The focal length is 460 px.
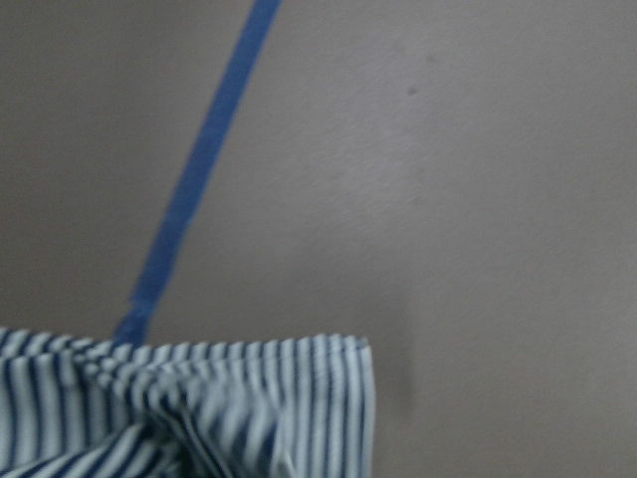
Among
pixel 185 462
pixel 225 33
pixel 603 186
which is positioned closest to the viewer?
pixel 185 462

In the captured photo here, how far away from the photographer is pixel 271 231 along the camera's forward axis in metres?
0.175

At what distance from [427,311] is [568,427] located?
0.285 feet

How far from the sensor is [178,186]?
0.549ft

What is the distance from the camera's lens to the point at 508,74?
0.230 meters

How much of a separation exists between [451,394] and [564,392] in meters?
0.059

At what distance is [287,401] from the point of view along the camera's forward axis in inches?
6.44

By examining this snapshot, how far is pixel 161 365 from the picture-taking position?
0.154 meters

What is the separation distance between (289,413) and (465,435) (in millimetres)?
78

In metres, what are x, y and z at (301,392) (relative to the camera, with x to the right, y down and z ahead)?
(-0.007, 0.056, 0.165)

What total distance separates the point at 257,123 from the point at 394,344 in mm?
103

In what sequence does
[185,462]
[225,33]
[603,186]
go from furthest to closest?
[603,186], [225,33], [185,462]

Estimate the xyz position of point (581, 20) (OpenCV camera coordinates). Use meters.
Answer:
(0.146, -0.121, 0.255)

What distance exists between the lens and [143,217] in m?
0.162

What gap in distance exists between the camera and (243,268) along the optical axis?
170 mm

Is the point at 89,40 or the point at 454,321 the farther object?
the point at 454,321

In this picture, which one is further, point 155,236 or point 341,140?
point 341,140

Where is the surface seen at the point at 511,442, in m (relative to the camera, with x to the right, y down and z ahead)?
(0.081, 0.087, 0.195)

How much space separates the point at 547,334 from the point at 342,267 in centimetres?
10.4

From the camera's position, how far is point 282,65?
0.189 metres

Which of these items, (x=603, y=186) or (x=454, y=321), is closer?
(x=454, y=321)

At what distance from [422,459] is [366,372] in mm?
42

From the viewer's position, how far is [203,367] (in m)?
0.158
